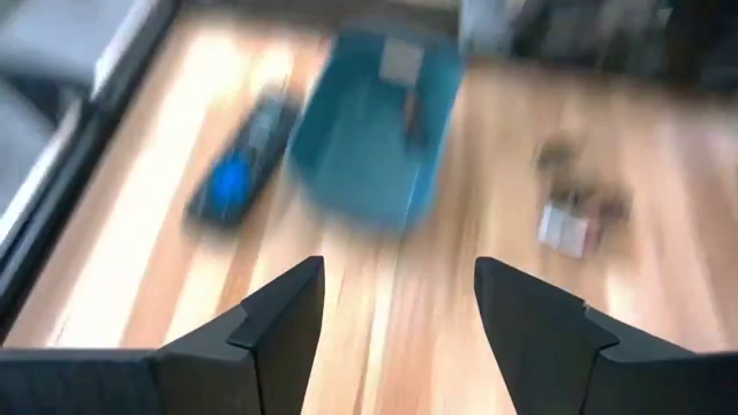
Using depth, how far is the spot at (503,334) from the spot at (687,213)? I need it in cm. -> approx 33.4 cm
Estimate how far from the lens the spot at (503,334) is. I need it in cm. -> 8.9 cm from the camera.
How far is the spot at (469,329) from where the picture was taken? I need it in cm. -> The spot at (469,329) sits about 26.1 cm away.
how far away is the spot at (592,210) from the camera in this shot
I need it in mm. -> 308 mm or so.
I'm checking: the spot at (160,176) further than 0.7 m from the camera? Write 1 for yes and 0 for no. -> 0
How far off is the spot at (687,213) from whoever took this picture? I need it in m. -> I'd say 0.318 m.
